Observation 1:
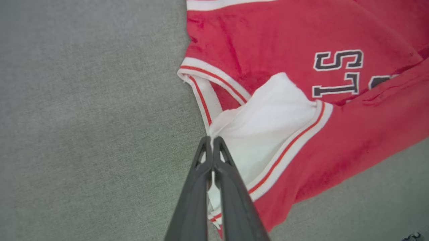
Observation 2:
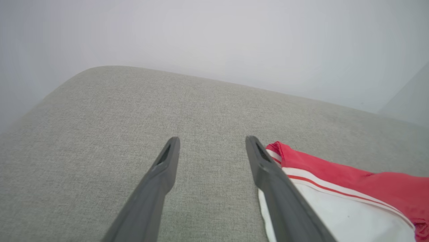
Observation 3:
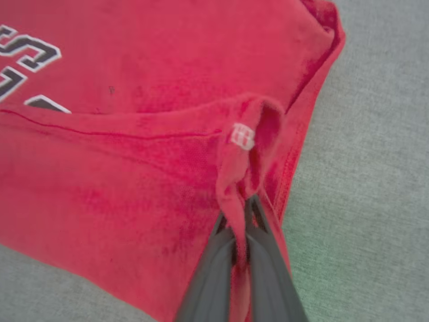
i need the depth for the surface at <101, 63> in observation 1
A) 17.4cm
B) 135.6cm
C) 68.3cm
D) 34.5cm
A) 17.4cm
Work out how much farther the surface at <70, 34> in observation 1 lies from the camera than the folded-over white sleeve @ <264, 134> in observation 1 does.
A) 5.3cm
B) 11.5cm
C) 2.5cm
C) 2.5cm
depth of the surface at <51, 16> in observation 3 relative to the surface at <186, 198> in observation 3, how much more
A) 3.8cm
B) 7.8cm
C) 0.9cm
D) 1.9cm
A) 3.8cm
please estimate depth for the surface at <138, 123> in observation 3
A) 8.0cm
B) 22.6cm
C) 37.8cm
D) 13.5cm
D) 13.5cm
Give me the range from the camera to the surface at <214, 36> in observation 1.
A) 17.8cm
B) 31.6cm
A) 17.8cm
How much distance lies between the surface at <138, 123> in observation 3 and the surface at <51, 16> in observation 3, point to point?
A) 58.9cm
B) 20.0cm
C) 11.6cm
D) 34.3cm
C) 11.6cm
